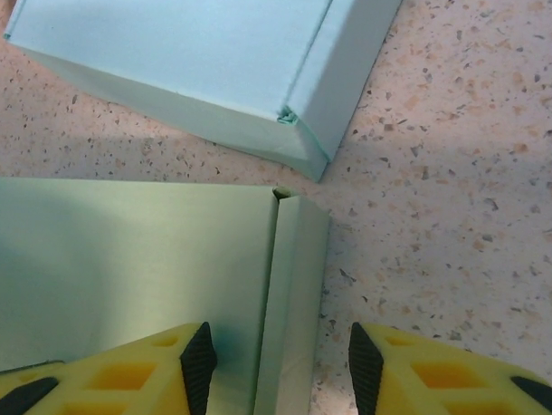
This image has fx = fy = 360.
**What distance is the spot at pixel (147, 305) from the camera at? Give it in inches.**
4.2 inches

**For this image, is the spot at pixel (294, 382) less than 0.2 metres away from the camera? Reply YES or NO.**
YES

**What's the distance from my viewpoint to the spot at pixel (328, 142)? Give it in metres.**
0.116 metres

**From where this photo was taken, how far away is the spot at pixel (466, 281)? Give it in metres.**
0.109 metres

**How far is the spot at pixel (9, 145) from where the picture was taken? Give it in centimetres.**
21.1 centimetres

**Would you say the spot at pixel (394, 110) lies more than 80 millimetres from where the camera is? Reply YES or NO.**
YES

